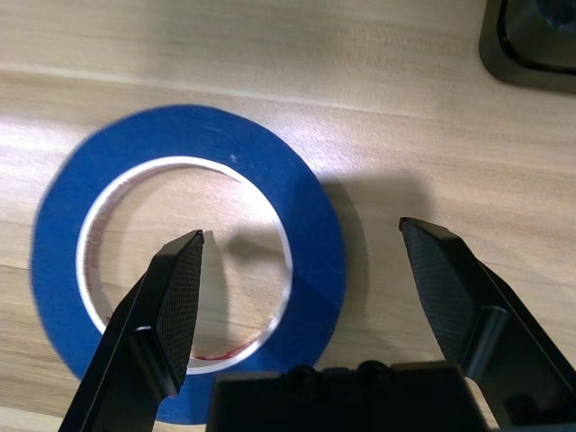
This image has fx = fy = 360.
lens-to-spot at pixel (63, 352) distance (centimetres) = 15.0
lens-to-spot at pixel (269, 194) distance (centimetres) = 14.3
lens-to-spot at pixel (315, 37) distance (centimetres) = 14.3
